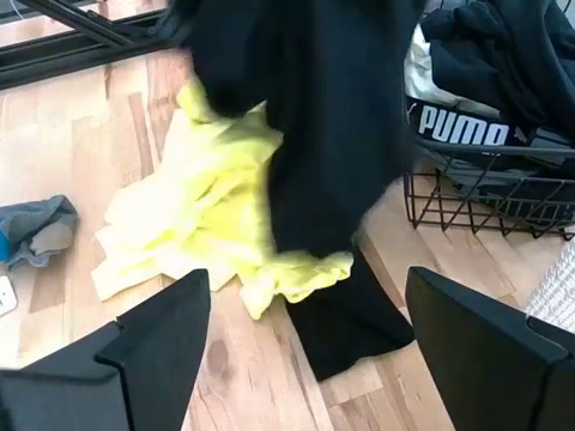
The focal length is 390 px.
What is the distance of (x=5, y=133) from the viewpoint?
18.05 inches

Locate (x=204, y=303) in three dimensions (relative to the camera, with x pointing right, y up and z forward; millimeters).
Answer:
(-21, -22, 97)

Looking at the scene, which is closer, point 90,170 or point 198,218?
point 198,218

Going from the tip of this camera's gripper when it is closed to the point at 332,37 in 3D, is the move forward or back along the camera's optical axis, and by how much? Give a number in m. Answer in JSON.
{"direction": "forward", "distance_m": 0.069}

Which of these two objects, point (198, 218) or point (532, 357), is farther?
point (198, 218)

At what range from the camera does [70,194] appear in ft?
1.30

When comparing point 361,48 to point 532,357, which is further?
point 361,48

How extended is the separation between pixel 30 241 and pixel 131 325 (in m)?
0.33

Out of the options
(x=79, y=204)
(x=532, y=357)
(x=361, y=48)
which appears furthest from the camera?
(x=79, y=204)

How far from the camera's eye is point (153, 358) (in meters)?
0.07

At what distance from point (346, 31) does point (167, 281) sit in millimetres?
250

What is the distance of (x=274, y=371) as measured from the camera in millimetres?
287

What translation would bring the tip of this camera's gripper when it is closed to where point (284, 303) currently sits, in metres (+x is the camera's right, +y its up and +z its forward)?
(-0.010, -0.054, 0.207)

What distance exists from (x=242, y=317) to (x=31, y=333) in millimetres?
176

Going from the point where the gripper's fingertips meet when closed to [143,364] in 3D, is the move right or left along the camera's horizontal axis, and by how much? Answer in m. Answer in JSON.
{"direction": "left", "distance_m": 0.032}

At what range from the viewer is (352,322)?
0.30 m

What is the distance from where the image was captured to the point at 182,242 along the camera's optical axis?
0.35 metres

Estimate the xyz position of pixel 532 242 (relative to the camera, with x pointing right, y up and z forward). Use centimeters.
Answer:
(21.2, -2.3, 33.7)

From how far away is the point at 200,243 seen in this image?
34.9 centimetres

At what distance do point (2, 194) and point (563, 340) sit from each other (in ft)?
1.60

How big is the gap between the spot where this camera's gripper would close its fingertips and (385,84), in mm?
124

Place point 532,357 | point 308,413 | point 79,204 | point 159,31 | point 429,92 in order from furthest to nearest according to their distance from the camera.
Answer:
point 159,31
point 79,204
point 429,92
point 308,413
point 532,357

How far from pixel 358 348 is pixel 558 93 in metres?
0.23

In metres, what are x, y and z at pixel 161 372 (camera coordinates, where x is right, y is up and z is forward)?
(-0.023, -0.029, 0.071)

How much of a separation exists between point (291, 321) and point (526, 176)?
0.21 m

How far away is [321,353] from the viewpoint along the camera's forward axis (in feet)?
0.95

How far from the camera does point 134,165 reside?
1.366ft
